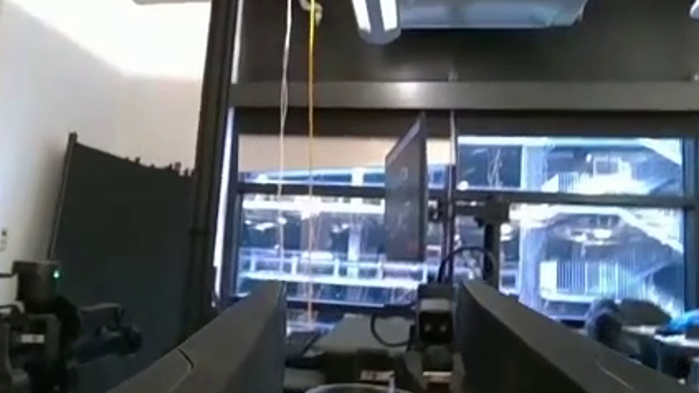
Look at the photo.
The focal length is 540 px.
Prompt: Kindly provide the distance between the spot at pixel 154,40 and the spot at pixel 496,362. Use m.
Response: 4.11

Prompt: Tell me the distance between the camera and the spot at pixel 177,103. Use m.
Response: 3.70

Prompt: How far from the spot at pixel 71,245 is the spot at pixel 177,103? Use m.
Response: 1.23

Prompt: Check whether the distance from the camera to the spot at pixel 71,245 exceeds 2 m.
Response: Yes

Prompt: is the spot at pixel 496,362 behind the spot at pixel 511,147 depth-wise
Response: No

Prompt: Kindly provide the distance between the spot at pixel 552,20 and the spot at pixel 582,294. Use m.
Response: 1.81

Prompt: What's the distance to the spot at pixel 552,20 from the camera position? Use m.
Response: 3.55

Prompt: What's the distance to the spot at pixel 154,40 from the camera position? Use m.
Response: 3.78

